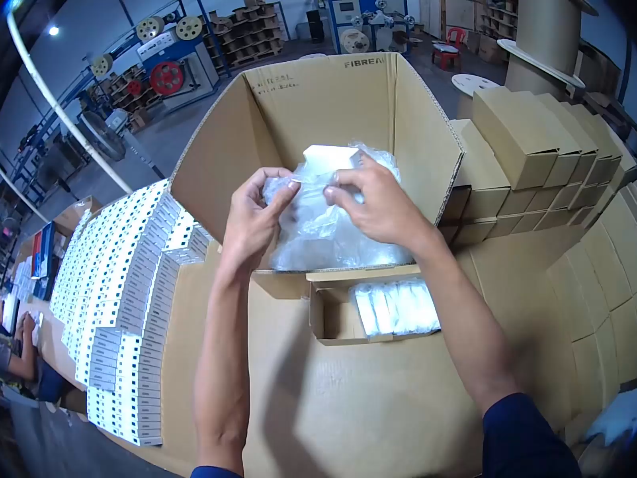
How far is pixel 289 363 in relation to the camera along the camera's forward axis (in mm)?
454

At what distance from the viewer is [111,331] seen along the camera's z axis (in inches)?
15.55

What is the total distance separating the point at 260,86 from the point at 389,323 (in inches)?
19.22

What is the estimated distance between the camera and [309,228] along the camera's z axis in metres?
0.319

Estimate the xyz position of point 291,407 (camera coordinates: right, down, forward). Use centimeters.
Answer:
(-5.1, 33.9, 40.7)

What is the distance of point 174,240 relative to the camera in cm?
57.7

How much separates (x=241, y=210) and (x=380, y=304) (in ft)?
0.905

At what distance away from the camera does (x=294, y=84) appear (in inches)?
15.60

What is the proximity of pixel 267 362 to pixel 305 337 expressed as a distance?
3.86 inches

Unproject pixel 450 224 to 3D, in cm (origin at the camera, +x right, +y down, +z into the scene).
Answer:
(28.1, -3.1, 46.9)

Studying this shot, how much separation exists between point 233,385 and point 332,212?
255 mm

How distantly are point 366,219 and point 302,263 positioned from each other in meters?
0.217

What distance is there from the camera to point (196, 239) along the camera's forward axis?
588mm

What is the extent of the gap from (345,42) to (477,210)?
359.8 centimetres

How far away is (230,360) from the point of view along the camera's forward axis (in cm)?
25.8

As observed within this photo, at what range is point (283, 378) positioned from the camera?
43.9cm

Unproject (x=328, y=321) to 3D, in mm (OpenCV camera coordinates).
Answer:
(22, 172, 495)

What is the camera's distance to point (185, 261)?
0.621 m
